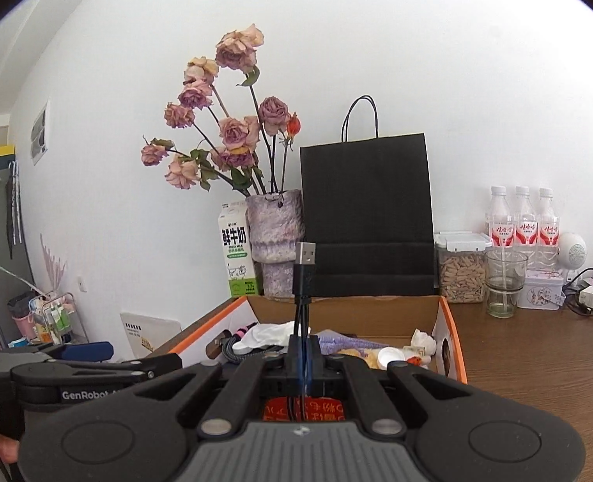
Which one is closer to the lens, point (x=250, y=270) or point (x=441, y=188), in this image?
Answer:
point (x=441, y=188)
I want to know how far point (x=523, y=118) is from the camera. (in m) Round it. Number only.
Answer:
0.45
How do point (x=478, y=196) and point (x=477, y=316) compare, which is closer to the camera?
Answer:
point (x=477, y=316)
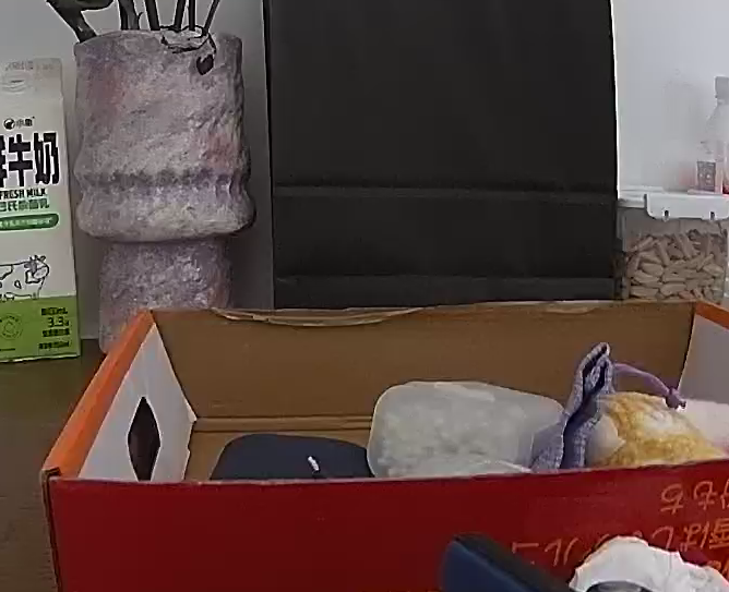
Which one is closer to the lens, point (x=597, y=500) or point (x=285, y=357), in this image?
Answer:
point (x=597, y=500)
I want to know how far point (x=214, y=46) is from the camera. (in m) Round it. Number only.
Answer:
0.54
